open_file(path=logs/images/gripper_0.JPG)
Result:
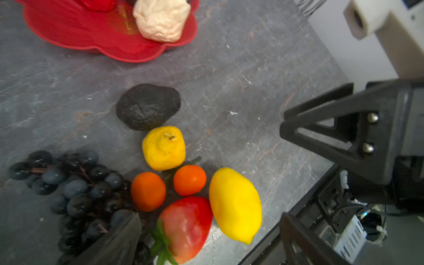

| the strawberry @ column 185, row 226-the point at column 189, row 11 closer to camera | The strawberry @ column 185, row 226. |
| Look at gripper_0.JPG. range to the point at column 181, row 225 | 15.7 cm. |
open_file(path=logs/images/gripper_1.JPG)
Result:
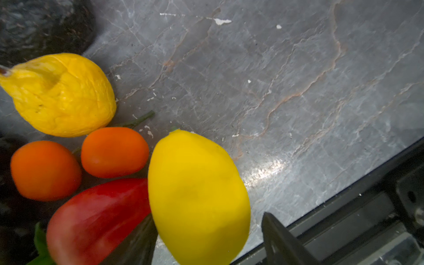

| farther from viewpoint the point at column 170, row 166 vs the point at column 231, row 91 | The point at column 231, row 91. |
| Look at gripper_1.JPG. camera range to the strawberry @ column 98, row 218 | 9.1 cm. |
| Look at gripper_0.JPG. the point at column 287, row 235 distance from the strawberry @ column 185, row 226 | 10.8 cm. |
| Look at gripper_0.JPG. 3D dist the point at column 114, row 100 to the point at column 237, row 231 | 23.7 cm. |
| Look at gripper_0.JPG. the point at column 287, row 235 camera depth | 8.7 cm. |
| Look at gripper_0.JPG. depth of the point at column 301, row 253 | 7.7 cm. |
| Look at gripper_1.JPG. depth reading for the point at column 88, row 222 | 8.8 cm. |
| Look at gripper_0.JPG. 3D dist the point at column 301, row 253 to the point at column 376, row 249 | 36.8 cm. |
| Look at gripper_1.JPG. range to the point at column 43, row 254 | 8.8 cm. |
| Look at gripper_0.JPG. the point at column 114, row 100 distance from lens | 22.2 cm. |
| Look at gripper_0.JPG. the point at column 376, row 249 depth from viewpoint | 28.3 cm. |
